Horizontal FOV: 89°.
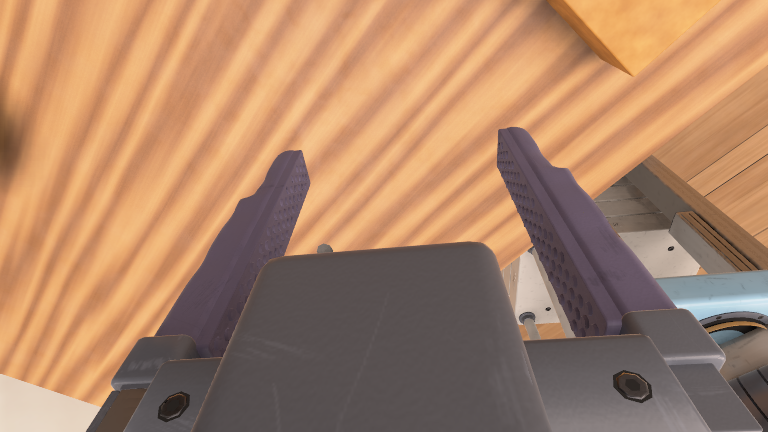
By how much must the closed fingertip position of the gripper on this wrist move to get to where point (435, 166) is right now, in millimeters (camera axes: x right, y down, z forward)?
(58, -38, 327)

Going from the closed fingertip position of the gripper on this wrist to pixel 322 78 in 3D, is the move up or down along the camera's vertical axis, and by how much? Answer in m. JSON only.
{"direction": "up", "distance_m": 0.128}

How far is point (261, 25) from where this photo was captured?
0.404 m

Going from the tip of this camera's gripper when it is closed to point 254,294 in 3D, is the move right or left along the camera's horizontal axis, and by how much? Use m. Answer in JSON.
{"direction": "left", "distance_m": 0.022}

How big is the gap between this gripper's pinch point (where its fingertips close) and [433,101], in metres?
0.303

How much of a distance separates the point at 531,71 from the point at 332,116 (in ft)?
0.745

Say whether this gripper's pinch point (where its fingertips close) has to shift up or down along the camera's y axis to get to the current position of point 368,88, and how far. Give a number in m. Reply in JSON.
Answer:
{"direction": "up", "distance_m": 0.118}

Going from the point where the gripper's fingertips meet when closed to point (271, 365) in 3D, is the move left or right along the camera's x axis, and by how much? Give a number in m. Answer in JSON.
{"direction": "left", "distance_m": 0.018}

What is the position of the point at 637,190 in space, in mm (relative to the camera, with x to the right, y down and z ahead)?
(792, -80, 1223)

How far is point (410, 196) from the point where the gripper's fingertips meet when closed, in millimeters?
354

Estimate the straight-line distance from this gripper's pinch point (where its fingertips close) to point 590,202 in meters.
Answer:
0.080

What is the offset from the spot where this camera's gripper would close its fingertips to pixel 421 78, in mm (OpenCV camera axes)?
(35, -127, 266)

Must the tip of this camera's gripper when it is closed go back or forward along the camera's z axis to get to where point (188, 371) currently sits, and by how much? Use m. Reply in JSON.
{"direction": "back", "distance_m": 0.101}

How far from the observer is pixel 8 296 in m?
0.643

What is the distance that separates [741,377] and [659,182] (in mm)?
781

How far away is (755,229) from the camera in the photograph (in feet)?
5.950

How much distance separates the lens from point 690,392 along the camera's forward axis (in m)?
0.063

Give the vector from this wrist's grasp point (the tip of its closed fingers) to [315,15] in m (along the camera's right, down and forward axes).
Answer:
(-0.076, -0.179, 0.232)

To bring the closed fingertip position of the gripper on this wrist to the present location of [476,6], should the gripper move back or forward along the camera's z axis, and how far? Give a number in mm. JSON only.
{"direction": "forward", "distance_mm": 225}

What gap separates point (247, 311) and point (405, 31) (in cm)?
41.5
